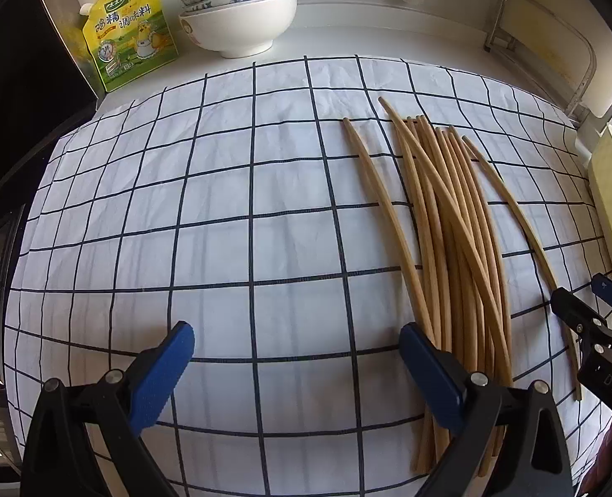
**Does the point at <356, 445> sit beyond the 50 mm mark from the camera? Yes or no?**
Yes

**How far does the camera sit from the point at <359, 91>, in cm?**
Roughly 18.3 cm from the viewpoint.

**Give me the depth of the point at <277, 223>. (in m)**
Looks like 0.140 m.

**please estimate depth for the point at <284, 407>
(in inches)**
I'd say 4.1 in.

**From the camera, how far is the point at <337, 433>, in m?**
0.097 m or so.

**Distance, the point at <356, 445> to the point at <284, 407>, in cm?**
I'd say 4.0 cm.

